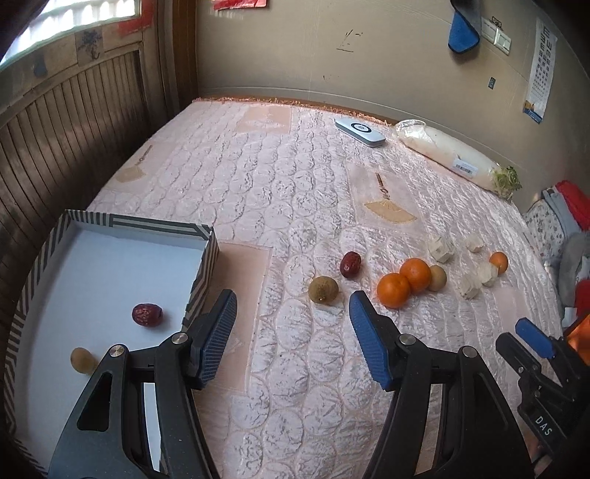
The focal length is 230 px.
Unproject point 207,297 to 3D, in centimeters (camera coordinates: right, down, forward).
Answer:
(-7.3, 4.9, 18.3)

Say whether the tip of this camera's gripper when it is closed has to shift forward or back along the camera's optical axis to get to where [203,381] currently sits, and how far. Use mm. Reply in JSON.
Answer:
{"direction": "back", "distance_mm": 68}

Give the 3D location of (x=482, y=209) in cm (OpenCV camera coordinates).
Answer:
(36.1, -5.8, 31.5)

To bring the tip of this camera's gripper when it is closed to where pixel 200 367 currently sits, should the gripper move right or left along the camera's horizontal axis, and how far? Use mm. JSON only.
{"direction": "left", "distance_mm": 31}

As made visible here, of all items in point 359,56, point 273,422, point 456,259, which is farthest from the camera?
point 359,56

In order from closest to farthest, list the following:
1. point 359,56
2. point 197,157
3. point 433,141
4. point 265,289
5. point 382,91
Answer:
point 265,289 < point 197,157 < point 433,141 < point 359,56 < point 382,91

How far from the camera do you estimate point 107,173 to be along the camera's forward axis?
1.214 ft

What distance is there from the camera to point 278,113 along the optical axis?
16.86 inches

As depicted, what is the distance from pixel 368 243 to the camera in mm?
240

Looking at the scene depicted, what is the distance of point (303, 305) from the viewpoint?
0.19 metres

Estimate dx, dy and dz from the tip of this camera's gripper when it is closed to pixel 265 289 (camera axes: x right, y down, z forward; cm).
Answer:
(-2.2, 0.8, 6.5)

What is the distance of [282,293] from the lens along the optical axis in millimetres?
195

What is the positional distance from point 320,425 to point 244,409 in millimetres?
58

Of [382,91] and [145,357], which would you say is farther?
[382,91]

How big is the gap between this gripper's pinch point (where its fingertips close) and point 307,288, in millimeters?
71

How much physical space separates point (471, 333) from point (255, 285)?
0.784 feet

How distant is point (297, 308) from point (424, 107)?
31.47 inches

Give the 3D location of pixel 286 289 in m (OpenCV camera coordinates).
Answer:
(-0.004, 0.043, 0.198)

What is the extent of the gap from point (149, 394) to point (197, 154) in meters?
0.32

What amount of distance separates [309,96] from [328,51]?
17.1 cm

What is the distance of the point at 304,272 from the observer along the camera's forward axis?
209mm

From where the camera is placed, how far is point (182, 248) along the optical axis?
20.9 cm

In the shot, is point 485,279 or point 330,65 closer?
point 485,279

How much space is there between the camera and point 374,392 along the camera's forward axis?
0.14m

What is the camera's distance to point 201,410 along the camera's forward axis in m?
0.12

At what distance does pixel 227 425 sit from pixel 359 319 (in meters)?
0.13

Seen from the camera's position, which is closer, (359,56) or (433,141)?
(433,141)
